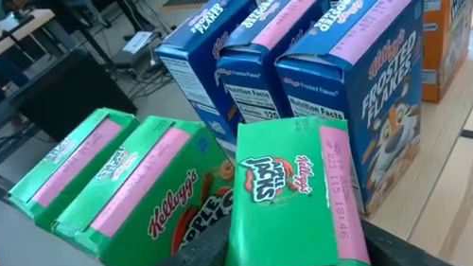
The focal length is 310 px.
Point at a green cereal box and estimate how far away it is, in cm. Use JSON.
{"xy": [154, 198], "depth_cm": 12.9}
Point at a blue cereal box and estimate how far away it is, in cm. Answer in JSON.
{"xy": [350, 66], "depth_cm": 12.9}
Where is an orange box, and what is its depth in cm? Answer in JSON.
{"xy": [446, 18], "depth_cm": 20.4}
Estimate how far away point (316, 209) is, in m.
0.083
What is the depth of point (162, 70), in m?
2.736
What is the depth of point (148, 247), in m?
0.131
